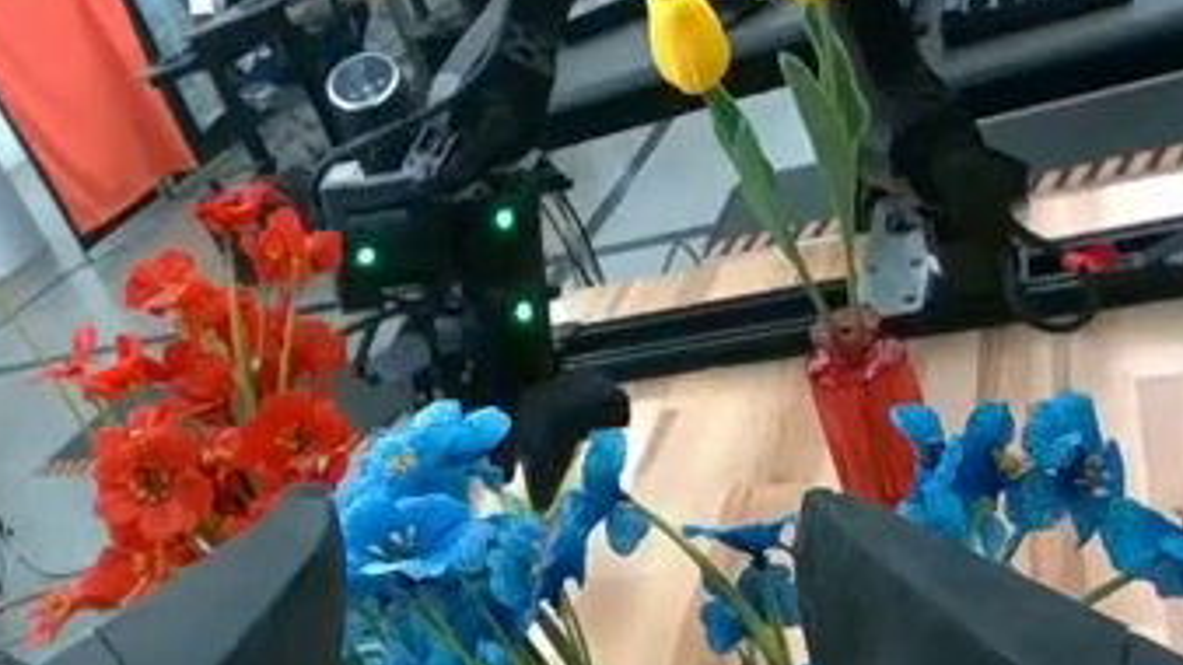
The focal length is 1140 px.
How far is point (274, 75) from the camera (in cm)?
481.9
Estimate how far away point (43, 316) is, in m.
5.263
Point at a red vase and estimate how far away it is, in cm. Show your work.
Location: (862, 376)
Opposite edges: (820, 423), (917, 393)
Span in pixels = sqrt((917 - 820)**2 + (423 - 393)**2) = 102 px
Real span ~ 5.0 cm
Depth = focal length * real span / span in pixels = 1140 * 5.0 / 102 = 55.9 cm
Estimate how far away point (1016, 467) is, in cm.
24.6
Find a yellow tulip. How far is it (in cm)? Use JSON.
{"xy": [691, 50], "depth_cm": 47.2}
